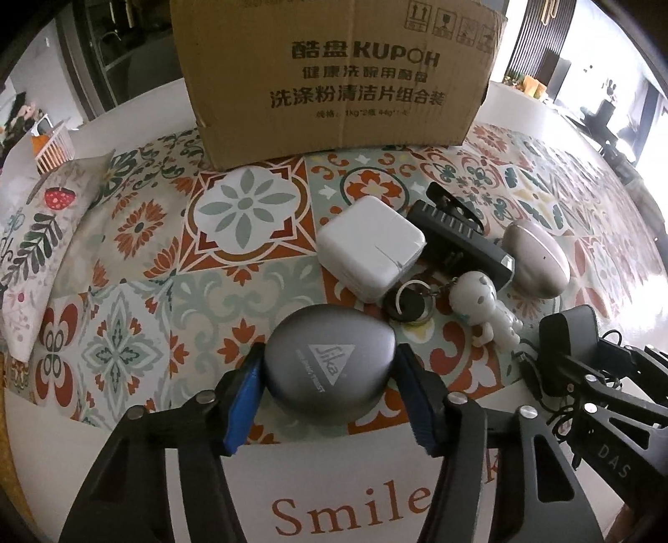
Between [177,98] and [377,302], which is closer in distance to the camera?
[377,302]

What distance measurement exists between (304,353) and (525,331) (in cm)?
14.3

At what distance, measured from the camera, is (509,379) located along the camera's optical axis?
0.391ft

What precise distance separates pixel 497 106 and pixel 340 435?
526 millimetres

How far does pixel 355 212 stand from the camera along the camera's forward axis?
0.422 feet

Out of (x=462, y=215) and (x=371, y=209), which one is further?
(x=462, y=215)

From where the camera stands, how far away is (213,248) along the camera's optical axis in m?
0.150

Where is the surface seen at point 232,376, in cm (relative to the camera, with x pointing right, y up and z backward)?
(-3.9, -3.7, -9.1)

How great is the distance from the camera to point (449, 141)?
0.646 ft

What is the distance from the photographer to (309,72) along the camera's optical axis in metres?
0.120

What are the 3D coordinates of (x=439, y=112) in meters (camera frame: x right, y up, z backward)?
(0.089, 0.143, -0.164)

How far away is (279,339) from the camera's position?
0.338 feet

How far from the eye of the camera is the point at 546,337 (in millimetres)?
117

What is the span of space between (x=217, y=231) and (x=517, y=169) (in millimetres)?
302

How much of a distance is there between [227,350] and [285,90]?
0.161 meters

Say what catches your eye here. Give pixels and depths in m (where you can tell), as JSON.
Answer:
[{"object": "white figurine keychain", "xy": [480, 309], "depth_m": 0.114}, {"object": "black bike light", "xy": [459, 238], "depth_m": 0.126}, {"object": "white charger", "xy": [370, 247], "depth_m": 0.120}, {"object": "white table", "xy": [345, 498], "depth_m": 0.093}, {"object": "floral pillow", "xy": [38, 234]}, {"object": "cardboard box", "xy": [334, 75], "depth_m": 0.126}]

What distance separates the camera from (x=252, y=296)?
0.137m

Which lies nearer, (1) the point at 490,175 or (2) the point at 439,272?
(2) the point at 439,272
